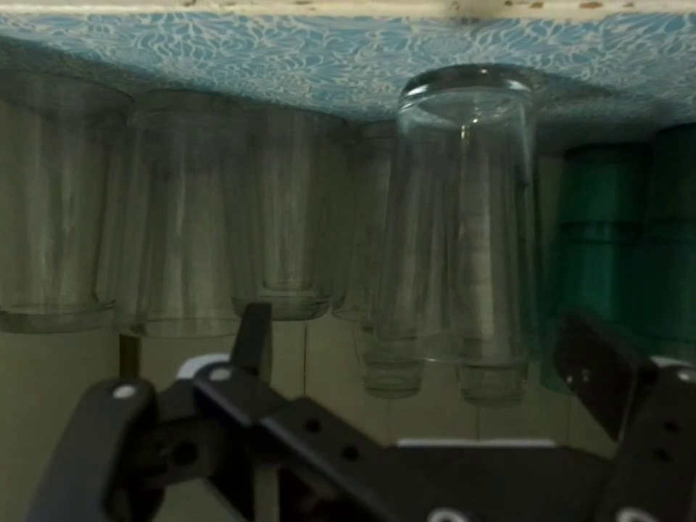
Estimate how far from the lens the spot at [374, 106] is. In cm, please.
=> 31.6 centimetres
What's the camera depth reading for the spot at [201, 459]? In cm, please.
=> 11.4 centimetres
The spot at [18, 259] is how far from the camera? In cm, please.
=> 28.3 centimetres
How far does the spot at [283, 158] lie from the point of view of this shot? In cm, please.
=> 35.3 centimetres
The spot at [326, 89] vs the blue-patterned shelf at [308, 51]: how much deeper into the scene is the first? In cm, please.
=> 5.4 centimetres
From the camera, how far is the spot at [107, 348]? In cm, please.
=> 48.0 centimetres
Estimate the real-world distance between the spot at [201, 459] and the blue-patterned shelf at [308, 51]. In cm, please.
=> 17.7 centimetres
How much distance separates the camera from the spot at [4, 246]? In cm, please.
=> 27.9 centimetres
